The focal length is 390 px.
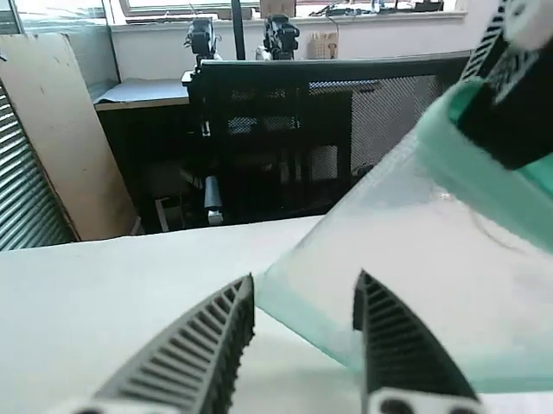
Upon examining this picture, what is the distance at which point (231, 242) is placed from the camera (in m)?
0.462

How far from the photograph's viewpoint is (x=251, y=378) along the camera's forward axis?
0.291m

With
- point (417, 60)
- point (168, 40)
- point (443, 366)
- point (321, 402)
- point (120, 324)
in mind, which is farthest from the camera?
point (168, 40)

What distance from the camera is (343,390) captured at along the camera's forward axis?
270 millimetres

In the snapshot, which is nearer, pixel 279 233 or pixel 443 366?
pixel 443 366

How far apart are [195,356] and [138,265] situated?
39.0cm

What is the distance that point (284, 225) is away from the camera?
1.566 feet

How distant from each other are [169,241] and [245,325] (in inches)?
15.50

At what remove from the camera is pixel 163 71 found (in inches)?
84.91

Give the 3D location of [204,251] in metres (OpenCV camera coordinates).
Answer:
(-0.087, 0.048, 0.456)

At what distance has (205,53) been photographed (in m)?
1.182

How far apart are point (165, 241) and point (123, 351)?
0.176 m

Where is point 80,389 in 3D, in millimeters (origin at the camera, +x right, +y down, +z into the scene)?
(-155, 140, 306)

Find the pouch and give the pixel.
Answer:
(431,284)

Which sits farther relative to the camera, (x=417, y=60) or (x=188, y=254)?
(x=417, y=60)

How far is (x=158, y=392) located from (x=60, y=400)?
282 millimetres

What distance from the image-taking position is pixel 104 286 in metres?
0.424

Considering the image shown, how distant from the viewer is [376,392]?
0.260 feet
